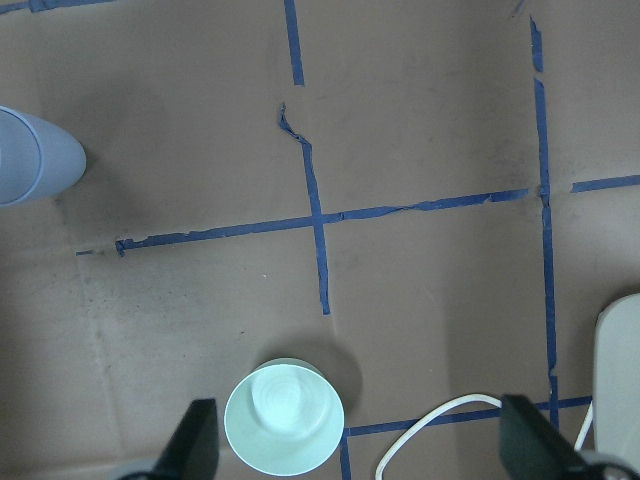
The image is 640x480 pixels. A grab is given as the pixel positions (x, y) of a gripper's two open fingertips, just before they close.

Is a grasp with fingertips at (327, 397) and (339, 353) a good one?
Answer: No

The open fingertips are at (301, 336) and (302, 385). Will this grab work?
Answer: Yes

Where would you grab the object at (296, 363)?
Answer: [[295, 372], [299, 348]]

